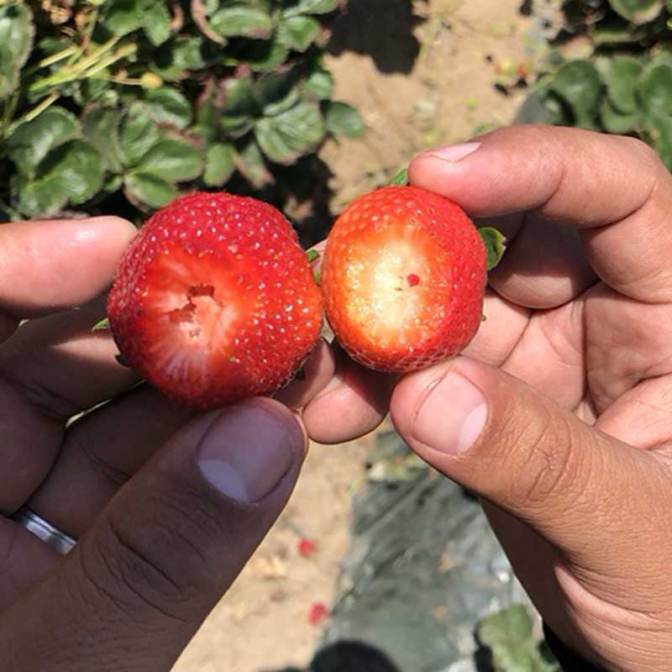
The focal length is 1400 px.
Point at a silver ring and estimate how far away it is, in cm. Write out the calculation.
Position in the image: (44, 530)
Edge pixels: (17, 511), (71, 549)
Apparent size = sqrt((71 - 17)^2 + (549 - 511)^2) = 66 px
Real size ≈ 1.3 cm
Distance from the camera = focal length * real size / apparent size = 1400 * 1.3 / 66 = 27.6 cm
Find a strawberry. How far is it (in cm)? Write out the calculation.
Position in the image: (215, 301)
Edge pixels: (200, 406), (230, 195)
Apparent size = sqrt((230 - 200)^2 + (406 - 195)^2) = 213 px
Real size ≈ 3.4 cm
Distance from the camera = focal length * real size / apparent size = 1400 * 3.4 / 213 = 22.3 cm
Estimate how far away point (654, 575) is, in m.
0.238
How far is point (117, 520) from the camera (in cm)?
21.4
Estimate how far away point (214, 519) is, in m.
0.213
